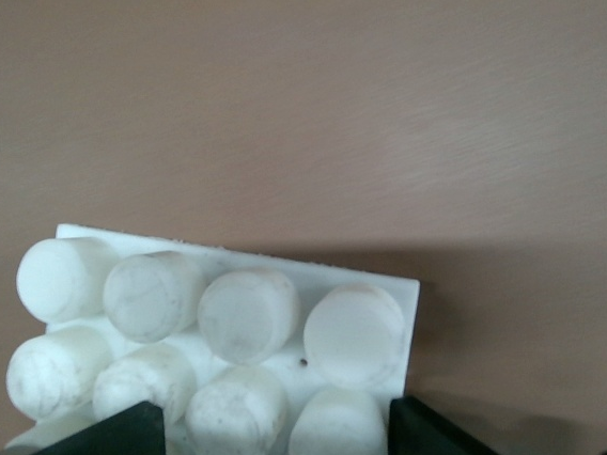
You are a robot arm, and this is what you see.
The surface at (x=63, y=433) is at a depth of 11.5 cm.
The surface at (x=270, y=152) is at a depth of 13.7 cm.
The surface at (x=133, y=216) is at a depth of 15.0 cm.
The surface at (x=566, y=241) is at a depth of 11.7 cm.
